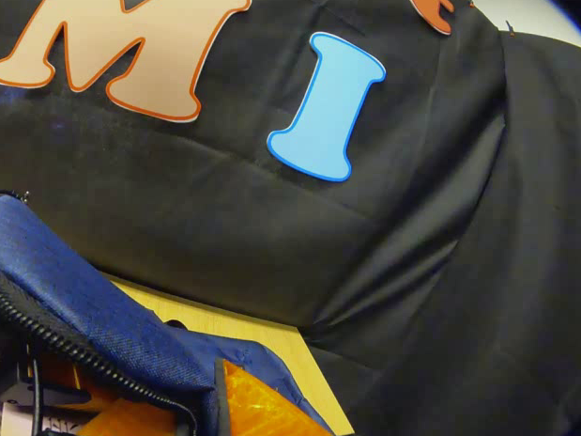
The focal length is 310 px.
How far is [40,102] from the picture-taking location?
322 mm

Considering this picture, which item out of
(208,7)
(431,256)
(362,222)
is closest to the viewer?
(208,7)

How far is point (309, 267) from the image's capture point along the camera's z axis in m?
0.580

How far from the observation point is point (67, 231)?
413 millimetres

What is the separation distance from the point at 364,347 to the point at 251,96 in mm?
700

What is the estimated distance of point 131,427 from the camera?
6.5cm

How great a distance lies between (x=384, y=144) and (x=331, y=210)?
182 mm

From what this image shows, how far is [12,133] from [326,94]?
1.803 feet

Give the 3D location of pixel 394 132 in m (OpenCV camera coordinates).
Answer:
(0.217, -0.191, 0.555)

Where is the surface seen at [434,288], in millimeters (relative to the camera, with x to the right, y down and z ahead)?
(399, 200, 723)

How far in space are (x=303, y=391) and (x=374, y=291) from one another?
0.311 m

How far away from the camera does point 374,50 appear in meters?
0.499

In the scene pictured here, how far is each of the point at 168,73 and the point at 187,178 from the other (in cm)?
19.6

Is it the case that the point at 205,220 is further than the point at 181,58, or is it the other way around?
the point at 205,220

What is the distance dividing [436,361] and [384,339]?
17.3 cm

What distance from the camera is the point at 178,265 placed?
499 millimetres

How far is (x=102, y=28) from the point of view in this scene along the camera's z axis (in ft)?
1.001

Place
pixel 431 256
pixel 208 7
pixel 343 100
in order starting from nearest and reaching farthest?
pixel 208 7, pixel 343 100, pixel 431 256

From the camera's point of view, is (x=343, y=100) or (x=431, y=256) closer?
(x=343, y=100)

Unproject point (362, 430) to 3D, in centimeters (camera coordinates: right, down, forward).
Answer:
(27.9, 69.7, 67.1)

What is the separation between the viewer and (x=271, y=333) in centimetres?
58.1

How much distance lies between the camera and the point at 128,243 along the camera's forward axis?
0.456 metres
